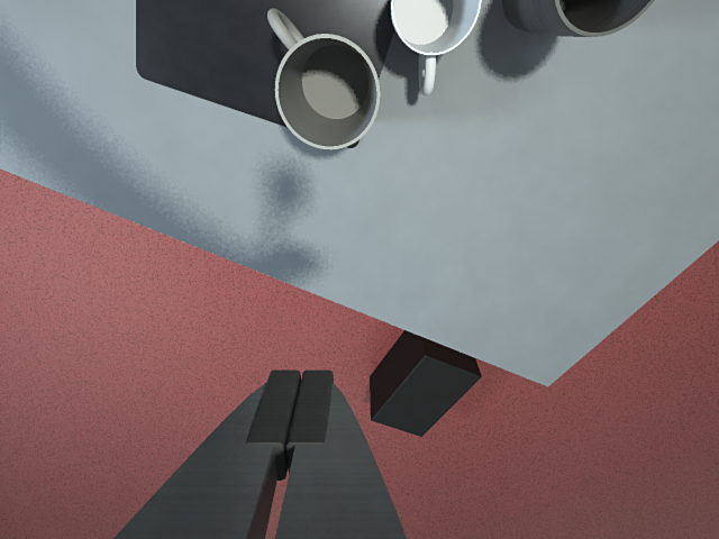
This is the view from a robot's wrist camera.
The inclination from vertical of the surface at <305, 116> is 4 degrees.
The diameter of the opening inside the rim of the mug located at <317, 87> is 0.08 metres.
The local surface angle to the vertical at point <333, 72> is 90 degrees.
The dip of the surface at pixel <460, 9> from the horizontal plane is 84 degrees.
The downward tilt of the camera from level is 58 degrees.
